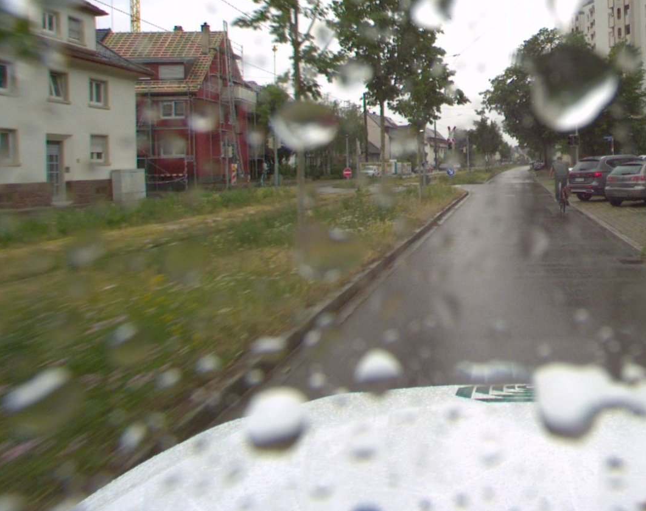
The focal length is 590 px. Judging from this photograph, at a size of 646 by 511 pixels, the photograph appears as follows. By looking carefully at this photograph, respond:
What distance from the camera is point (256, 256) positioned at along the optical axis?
8.57 meters

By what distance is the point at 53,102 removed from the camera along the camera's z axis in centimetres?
3007

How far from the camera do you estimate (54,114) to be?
98.9ft

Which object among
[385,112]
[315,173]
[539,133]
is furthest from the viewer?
[315,173]

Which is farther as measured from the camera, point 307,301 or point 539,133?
point 539,133

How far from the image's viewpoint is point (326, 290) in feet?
22.3

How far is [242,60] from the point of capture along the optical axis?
166 feet

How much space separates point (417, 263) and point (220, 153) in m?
39.3

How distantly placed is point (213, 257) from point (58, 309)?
400 cm

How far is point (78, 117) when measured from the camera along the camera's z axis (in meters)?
31.5

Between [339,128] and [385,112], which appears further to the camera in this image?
[339,128]

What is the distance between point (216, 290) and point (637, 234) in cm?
829

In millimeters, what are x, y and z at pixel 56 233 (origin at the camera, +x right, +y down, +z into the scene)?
(-6019, -679, 16721)

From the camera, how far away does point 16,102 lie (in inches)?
1110

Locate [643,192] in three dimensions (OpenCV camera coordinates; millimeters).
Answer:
(9599, -1683, 16109)

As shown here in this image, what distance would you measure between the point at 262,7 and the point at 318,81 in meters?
1.41

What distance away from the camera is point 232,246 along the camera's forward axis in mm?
9360

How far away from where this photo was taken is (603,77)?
5162 centimetres

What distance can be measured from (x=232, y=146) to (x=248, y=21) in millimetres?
39701

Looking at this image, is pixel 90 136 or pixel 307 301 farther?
pixel 90 136

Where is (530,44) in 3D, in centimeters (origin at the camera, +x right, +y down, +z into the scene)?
(2026, -2057, 5413)

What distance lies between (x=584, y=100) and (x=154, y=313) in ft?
176

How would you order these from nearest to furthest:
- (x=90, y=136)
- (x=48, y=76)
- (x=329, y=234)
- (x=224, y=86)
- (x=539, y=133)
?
(x=329, y=234)
(x=48, y=76)
(x=90, y=136)
(x=224, y=86)
(x=539, y=133)
